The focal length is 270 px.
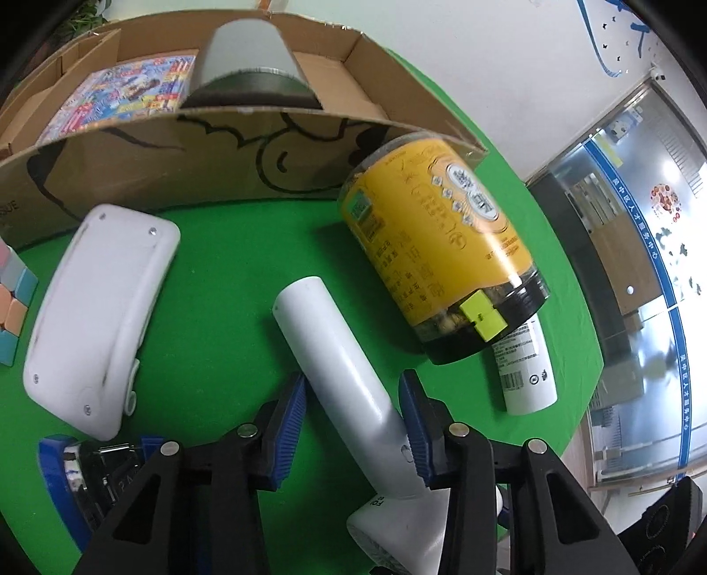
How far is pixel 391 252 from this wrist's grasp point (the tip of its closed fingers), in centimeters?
6.5

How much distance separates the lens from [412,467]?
9.9 centimetres

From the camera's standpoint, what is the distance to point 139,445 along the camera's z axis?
8.1 cm

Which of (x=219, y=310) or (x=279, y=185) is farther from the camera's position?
(x=279, y=185)

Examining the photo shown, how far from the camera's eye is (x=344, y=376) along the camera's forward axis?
11.0 centimetres

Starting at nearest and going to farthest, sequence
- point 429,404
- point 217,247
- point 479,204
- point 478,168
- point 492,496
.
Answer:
point 492,496, point 429,404, point 479,204, point 217,247, point 478,168

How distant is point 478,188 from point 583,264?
264.9 centimetres

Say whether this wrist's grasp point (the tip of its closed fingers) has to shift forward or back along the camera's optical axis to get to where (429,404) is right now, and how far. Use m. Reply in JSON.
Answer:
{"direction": "back", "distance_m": 0.037}

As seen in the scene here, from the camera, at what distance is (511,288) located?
0.109 meters

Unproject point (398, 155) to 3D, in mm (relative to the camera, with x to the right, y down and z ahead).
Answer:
(23, -76, 119)

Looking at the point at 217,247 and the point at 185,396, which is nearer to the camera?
the point at 185,396

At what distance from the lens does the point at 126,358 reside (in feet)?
0.282

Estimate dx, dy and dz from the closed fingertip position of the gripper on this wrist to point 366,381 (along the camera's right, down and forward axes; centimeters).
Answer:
(0.6, -0.4, -1.9)

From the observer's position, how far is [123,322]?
8.7cm

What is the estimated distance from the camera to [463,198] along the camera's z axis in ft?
0.377

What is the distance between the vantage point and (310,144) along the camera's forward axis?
0.433 feet

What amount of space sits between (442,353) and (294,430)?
0.078 m

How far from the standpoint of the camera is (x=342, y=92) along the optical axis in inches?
10.13

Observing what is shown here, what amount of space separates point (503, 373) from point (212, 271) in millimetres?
203

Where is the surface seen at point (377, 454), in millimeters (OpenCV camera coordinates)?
(10, 63, 104)

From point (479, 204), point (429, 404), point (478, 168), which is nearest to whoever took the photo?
point (429, 404)

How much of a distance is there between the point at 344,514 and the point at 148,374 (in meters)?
0.119

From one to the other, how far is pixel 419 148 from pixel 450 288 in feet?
0.237

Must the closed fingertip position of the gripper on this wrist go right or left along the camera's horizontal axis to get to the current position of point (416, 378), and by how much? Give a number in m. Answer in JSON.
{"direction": "right", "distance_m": 0.027}

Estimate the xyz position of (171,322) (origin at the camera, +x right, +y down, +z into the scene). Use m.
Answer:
(-0.089, 0.008, 0.112)

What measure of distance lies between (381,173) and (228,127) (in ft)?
0.265

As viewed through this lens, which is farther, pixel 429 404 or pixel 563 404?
pixel 563 404
